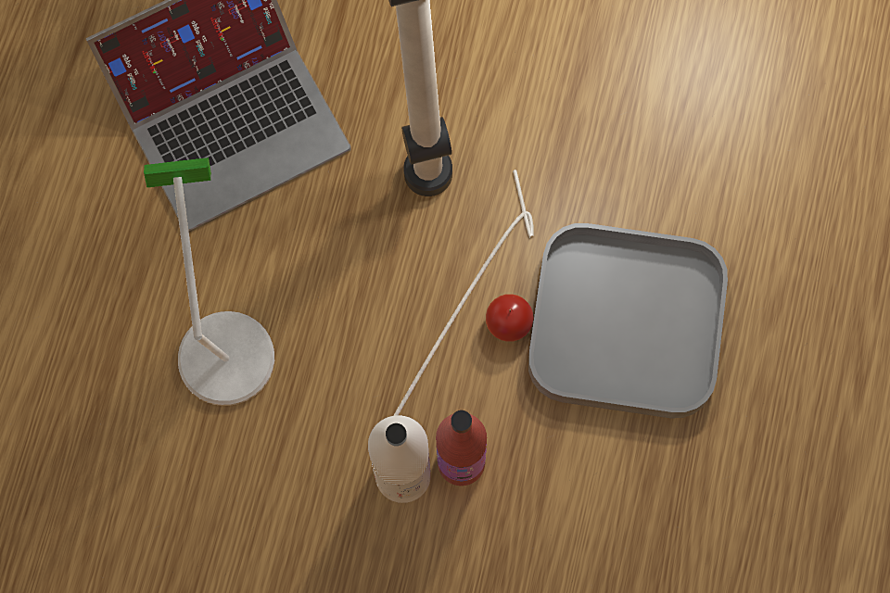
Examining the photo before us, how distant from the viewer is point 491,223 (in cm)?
287.7

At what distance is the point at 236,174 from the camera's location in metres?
2.894

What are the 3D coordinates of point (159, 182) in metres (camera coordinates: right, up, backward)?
(-0.398, 0.159, -2.432)

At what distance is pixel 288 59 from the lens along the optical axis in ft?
9.689

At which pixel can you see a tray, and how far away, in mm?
(628,321), 2824 mm

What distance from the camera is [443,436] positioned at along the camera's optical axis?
100.69 inches

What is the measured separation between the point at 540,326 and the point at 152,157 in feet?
2.314

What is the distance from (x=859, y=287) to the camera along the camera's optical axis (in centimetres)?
284.0

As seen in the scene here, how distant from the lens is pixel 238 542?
8.951 feet

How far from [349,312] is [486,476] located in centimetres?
35.0

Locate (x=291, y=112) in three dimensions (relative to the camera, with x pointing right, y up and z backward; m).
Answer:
(-0.258, 0.309, -2.925)

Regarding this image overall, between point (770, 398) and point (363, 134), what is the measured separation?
2.630ft

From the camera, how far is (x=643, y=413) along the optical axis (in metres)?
2.778

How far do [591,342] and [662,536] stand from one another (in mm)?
331

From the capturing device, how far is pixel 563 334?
281.8 centimetres

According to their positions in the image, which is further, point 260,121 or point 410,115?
point 260,121

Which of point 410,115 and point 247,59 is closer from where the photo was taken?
point 410,115
